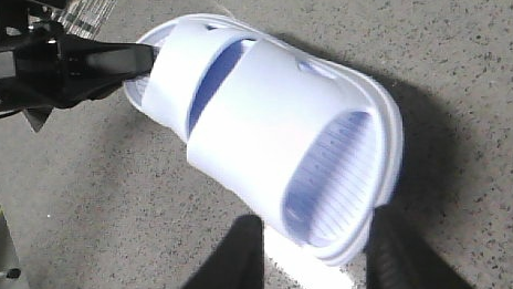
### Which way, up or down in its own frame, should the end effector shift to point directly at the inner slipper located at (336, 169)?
down

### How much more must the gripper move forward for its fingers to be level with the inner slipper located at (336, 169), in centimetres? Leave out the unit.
16

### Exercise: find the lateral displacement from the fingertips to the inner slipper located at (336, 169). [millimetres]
12 to the right

